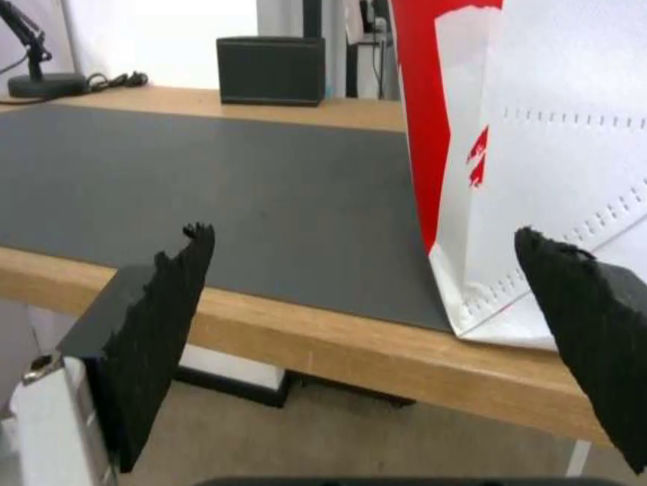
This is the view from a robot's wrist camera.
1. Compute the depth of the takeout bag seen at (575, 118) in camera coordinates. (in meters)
approximately 0.161 meters
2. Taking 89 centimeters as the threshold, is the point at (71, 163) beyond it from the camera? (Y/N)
N
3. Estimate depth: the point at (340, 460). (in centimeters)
approximately 111.7 centimeters
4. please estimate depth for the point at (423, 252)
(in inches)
approximately 11.2 inches
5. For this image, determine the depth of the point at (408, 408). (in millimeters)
approximately 1250 millimeters
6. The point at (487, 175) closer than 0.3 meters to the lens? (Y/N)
Y
